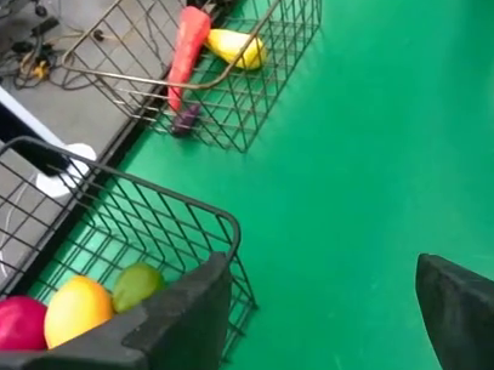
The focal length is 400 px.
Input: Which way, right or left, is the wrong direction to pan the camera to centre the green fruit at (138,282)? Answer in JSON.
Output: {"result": "right"}
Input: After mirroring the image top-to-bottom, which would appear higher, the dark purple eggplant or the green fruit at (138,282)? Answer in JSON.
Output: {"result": "the green fruit"}
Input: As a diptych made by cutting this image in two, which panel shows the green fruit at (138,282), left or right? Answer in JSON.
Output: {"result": "left"}
